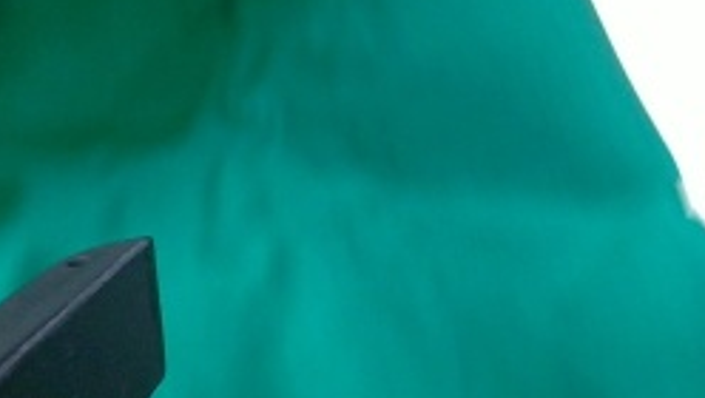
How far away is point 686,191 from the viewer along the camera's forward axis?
149 mm

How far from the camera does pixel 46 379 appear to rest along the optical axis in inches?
2.41

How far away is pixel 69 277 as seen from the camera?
0.241 feet

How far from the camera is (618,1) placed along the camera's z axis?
19.2 centimetres

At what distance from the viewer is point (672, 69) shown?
174 mm

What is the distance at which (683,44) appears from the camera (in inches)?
7.07

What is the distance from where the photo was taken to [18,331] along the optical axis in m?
0.061
